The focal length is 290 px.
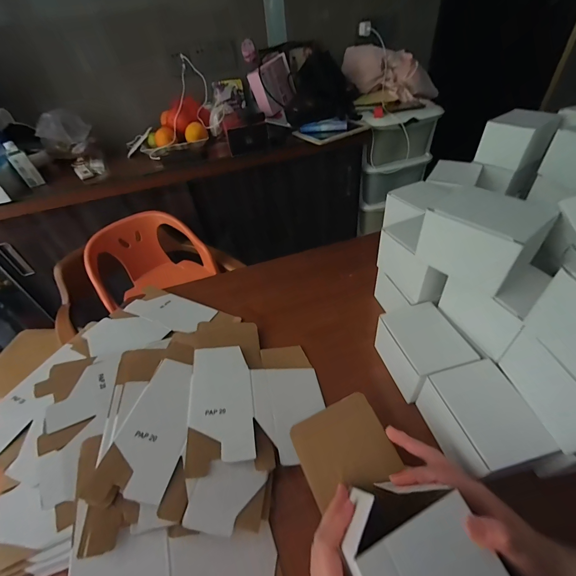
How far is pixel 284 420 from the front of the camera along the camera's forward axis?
1.329 ft

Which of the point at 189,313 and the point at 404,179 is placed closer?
the point at 189,313

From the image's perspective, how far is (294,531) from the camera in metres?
0.34

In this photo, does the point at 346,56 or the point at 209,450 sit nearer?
the point at 209,450

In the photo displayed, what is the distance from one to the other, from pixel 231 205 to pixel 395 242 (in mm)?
882

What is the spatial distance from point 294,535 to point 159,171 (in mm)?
1086

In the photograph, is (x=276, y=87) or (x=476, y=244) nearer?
(x=476, y=244)

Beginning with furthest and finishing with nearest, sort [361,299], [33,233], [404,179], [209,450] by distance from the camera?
[404,179]
[33,233]
[361,299]
[209,450]

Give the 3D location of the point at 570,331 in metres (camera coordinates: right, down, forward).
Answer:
(0.271, 0.042, 0.276)

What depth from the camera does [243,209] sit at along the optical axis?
49.09 inches

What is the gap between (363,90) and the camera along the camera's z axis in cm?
126.7

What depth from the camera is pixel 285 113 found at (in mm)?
1146

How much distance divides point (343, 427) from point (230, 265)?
735mm

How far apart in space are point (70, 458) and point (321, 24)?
164.1 cm

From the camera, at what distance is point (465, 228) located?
0.34 m

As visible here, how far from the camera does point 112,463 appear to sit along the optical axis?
0.34m

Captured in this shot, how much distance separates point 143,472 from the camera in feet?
1.11

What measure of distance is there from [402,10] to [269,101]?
2.169 ft

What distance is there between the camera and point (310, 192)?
130.3cm

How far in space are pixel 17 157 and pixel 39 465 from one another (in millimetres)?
1014

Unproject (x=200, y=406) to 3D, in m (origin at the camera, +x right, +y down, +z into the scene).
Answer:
(-0.123, 0.167, 0.407)

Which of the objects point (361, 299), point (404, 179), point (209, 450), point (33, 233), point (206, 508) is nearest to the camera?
point (206, 508)

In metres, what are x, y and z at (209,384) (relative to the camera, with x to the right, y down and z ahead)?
(-0.118, 0.146, 0.433)
